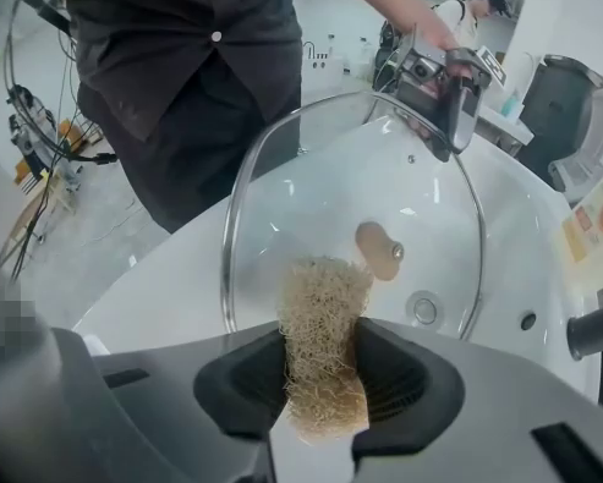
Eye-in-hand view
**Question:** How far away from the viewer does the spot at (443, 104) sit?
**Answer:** 15.1 centimetres

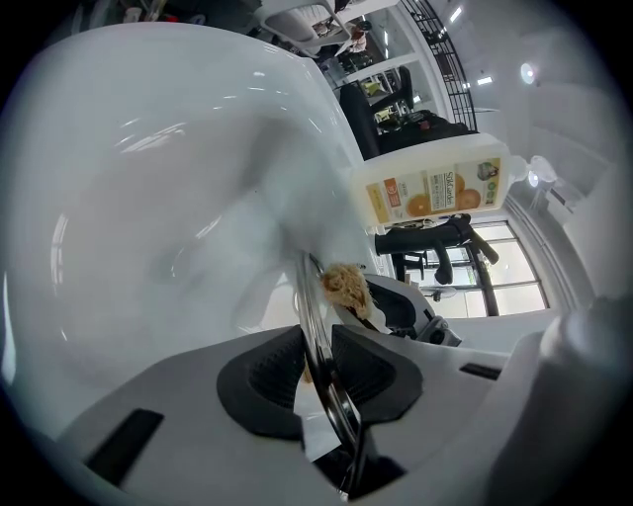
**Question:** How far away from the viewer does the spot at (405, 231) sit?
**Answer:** 25.6 centimetres

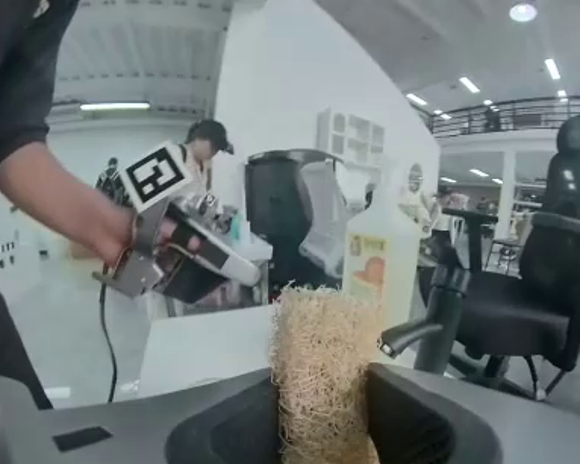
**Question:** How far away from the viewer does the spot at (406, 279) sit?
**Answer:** 27.5 centimetres

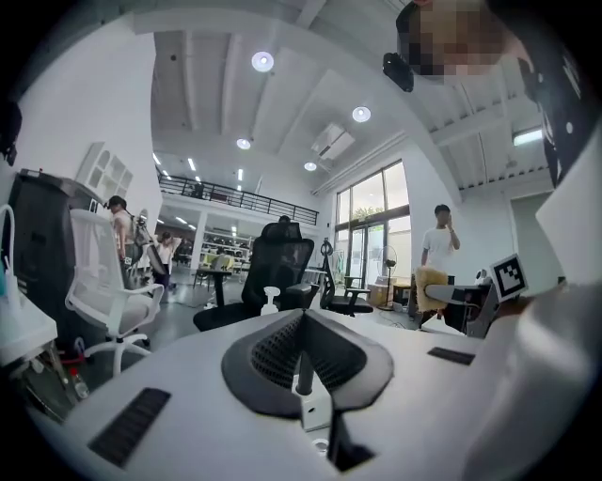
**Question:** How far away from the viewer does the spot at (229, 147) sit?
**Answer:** 426.2 centimetres

